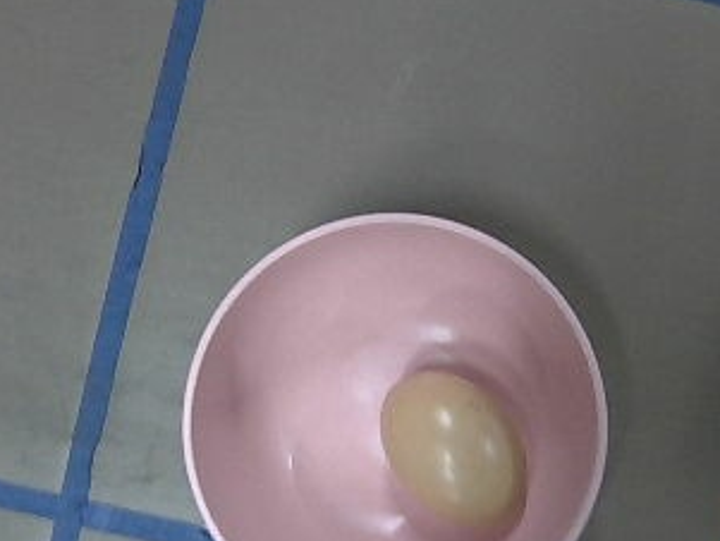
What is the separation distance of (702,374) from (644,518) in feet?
0.184

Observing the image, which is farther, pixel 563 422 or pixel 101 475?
pixel 101 475

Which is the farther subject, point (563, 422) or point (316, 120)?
point (316, 120)

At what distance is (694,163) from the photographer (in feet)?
1.297

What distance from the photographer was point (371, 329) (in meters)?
0.395

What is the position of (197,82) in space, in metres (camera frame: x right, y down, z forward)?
(-0.059, -0.067, 0.412)

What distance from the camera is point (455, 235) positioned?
35.0 centimetres

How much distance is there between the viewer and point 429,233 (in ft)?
1.161

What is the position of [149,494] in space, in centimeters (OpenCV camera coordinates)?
(-7.8, 8.3, 40.7)

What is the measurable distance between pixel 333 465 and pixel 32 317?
0.124 meters

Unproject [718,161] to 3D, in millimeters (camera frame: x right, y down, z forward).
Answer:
(128, -39, 395)

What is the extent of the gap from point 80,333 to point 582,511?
0.637 ft

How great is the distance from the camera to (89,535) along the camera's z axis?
1.339 feet

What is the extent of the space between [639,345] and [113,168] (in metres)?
0.202

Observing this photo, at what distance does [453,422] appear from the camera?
1.198 feet

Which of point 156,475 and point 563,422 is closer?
point 563,422

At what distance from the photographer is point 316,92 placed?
40.8cm

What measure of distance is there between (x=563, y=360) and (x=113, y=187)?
176 millimetres

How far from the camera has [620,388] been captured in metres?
0.395

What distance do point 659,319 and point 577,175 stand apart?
59 mm

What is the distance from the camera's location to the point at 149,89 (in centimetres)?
41.3
